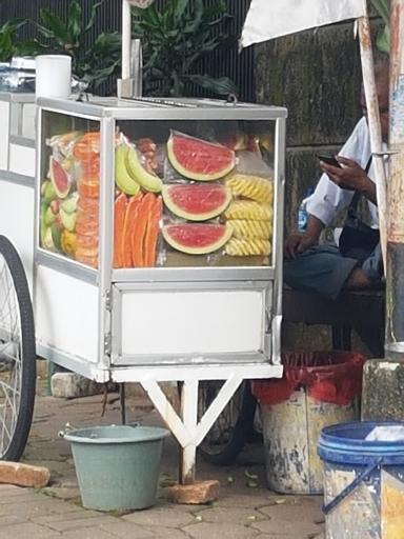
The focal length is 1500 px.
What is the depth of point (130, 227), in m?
5.96
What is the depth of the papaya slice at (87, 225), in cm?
611.5
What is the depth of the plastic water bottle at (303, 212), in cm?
756.6
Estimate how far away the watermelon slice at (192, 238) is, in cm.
605.1
